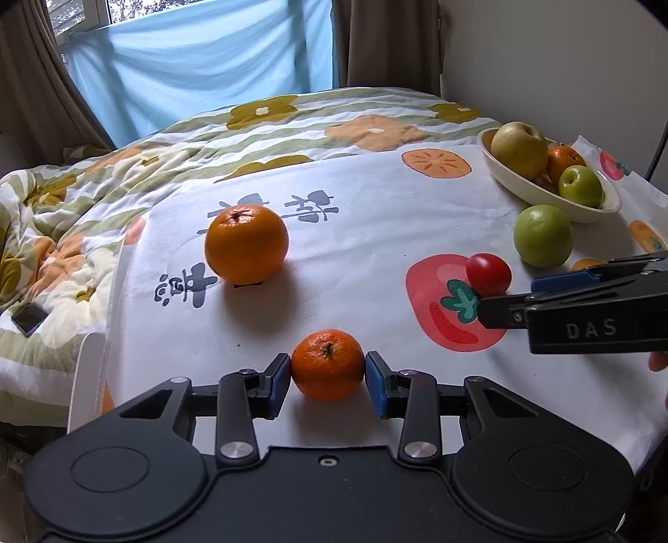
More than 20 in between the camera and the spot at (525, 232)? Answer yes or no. No.
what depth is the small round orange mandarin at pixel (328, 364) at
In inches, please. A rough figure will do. 6
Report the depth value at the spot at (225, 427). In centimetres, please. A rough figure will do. 7
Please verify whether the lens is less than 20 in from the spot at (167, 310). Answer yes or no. Yes.
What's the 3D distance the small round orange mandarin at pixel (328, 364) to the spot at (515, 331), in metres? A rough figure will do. 0.14
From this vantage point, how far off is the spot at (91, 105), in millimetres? 1006
